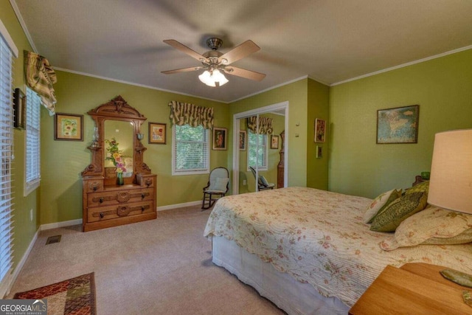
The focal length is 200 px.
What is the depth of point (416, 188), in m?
1.638
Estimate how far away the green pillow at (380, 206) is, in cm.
160.9
